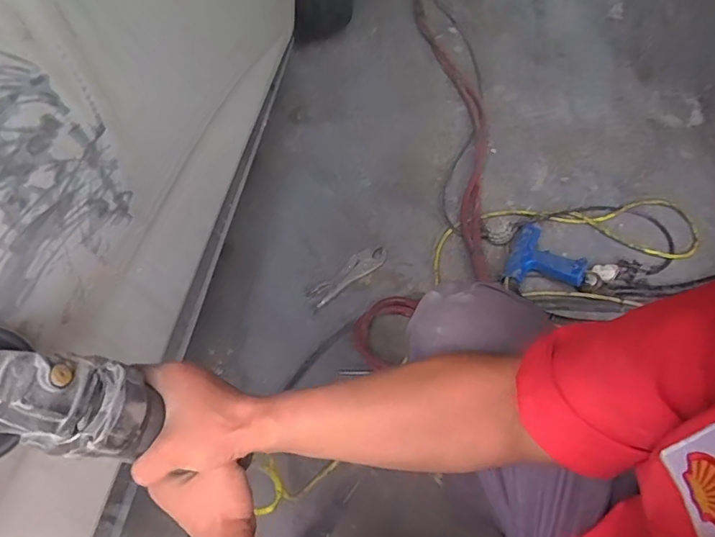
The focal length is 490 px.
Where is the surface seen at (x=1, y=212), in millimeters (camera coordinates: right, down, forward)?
(-266, -42, 367)

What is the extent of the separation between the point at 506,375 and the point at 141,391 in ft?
0.92

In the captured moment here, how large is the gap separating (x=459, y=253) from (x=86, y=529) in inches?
32.80

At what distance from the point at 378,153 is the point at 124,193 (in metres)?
0.82

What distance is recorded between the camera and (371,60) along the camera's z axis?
145.1cm

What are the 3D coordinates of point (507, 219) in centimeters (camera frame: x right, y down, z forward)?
(33.2, -10.8, 109.1)

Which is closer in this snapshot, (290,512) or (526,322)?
(526,322)

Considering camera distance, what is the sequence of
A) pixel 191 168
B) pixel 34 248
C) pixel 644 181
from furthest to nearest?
pixel 644 181 > pixel 191 168 > pixel 34 248

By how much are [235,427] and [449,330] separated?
0.21 m

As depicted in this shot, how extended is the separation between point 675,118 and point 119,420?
1.50 meters

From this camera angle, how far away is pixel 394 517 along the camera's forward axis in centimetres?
79.2

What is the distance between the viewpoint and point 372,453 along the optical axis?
40.1 cm

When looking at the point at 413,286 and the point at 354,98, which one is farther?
the point at 354,98

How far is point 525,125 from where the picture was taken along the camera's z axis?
1302 millimetres

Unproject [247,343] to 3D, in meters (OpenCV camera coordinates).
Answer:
(-0.212, 0.143, 0.944)

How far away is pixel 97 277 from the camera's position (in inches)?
19.84

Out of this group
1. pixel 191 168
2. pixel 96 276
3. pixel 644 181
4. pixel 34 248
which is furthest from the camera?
pixel 644 181

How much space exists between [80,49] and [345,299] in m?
0.69

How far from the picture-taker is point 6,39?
361 mm

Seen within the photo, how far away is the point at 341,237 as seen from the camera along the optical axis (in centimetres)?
111.2

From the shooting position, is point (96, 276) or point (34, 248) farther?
point (96, 276)

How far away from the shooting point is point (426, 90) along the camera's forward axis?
1400 millimetres

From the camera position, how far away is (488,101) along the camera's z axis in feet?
4.28
